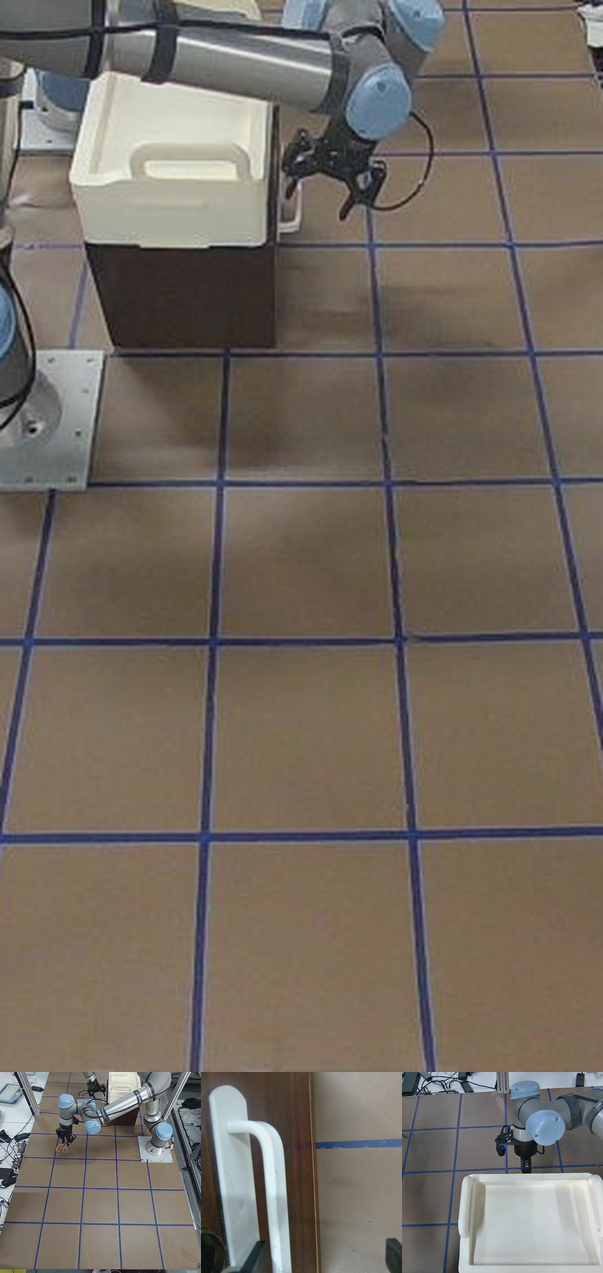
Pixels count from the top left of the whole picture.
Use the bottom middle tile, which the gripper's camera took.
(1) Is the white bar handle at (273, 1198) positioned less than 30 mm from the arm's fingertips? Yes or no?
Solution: No.
